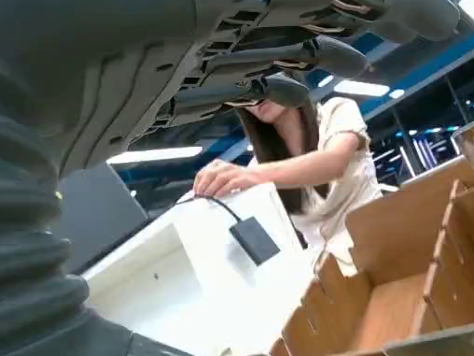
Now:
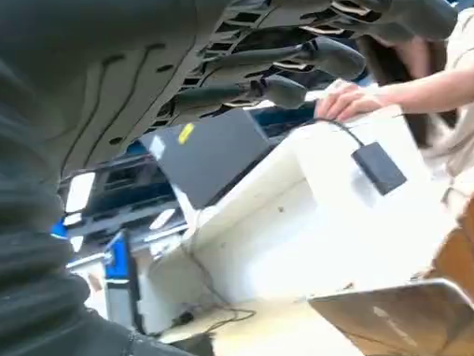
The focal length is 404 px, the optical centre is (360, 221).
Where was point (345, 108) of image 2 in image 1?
[223, 186]
